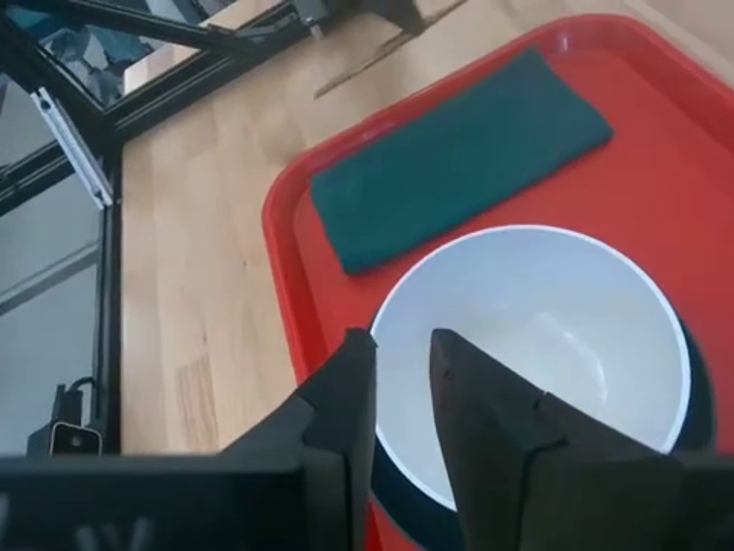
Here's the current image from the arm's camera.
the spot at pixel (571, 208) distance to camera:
0.36 metres
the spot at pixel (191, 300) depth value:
0.46 metres
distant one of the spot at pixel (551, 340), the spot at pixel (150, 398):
the spot at pixel (150, 398)
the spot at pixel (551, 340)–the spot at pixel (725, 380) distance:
0.10 metres
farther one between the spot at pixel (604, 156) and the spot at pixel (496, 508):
the spot at pixel (604, 156)
